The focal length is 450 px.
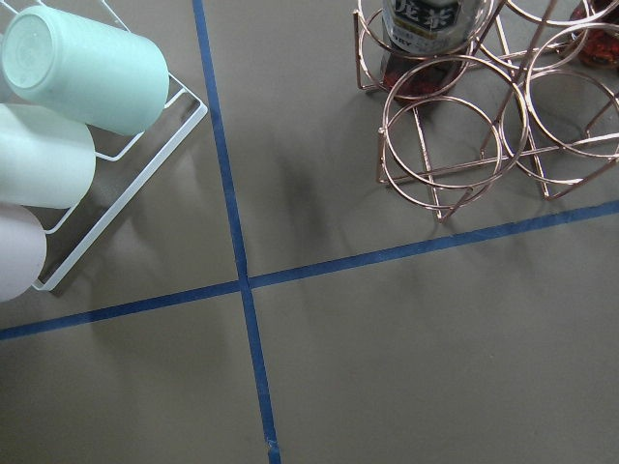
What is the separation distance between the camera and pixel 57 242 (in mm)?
422

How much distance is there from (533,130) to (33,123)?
381 millimetres

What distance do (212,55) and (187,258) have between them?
0.196 m

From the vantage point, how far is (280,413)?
1.227 ft

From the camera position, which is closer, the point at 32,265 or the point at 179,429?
the point at 32,265

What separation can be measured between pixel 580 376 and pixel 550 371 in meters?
0.022

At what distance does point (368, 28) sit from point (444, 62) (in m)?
0.056

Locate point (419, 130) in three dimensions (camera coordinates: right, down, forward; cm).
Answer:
(9.5, -9.1, 39.1)

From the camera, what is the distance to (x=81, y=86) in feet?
0.925

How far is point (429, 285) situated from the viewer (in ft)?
1.225

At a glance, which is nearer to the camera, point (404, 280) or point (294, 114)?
point (404, 280)

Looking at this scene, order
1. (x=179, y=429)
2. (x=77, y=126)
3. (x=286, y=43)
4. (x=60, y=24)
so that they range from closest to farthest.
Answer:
(x=60, y=24) → (x=77, y=126) → (x=179, y=429) → (x=286, y=43)

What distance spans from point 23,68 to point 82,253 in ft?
0.629

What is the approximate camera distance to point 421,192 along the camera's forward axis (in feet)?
1.266

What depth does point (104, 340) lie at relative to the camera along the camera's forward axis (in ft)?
1.323

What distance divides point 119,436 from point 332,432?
185mm

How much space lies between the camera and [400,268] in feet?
1.242

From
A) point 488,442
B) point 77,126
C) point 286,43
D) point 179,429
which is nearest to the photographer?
point 77,126

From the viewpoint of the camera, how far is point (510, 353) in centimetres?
35.8

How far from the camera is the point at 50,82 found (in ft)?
0.883

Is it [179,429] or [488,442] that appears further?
[179,429]

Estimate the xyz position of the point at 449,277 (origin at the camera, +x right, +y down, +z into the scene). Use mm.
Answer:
(115, 36, 372)

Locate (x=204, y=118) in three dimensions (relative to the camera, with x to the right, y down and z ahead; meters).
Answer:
(-0.099, -0.109, 0.422)
